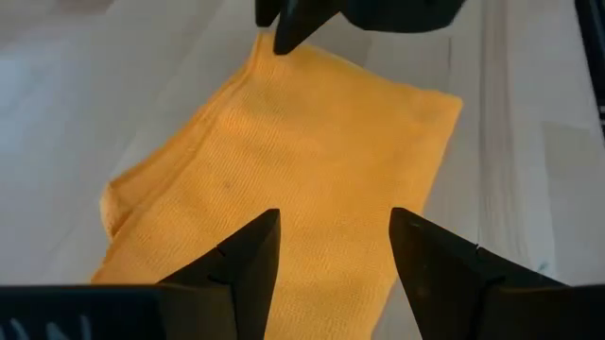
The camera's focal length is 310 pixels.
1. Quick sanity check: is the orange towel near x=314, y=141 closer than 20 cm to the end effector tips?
Yes
